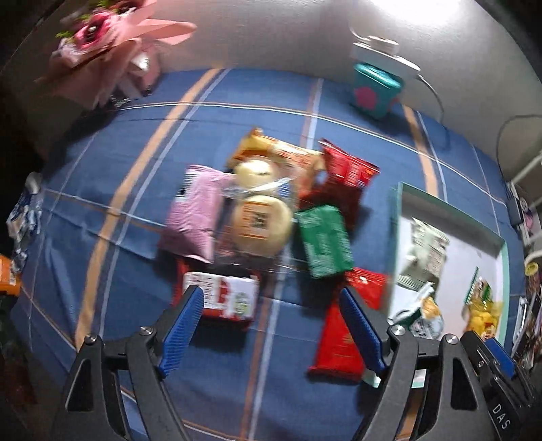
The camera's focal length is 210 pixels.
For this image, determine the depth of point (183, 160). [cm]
25.9 cm from the camera.
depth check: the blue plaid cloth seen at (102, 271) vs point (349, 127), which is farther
Looks like point (349, 127).
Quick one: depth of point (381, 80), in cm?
It's 23.0 cm away.
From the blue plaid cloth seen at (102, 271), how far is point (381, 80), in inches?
Looks like 19.2 in.
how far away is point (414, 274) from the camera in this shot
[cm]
Estimated at 19.5 cm.
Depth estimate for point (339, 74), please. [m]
Estimated at 0.329 m.
